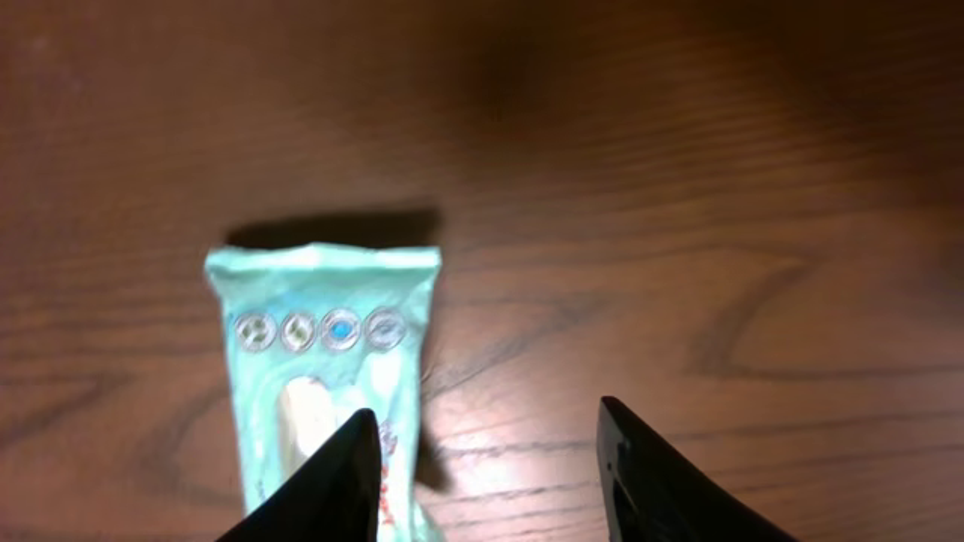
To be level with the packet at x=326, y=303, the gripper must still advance 85 mm.
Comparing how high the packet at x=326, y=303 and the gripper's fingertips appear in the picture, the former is higher.
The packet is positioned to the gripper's left.
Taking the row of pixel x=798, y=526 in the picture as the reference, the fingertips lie above it.
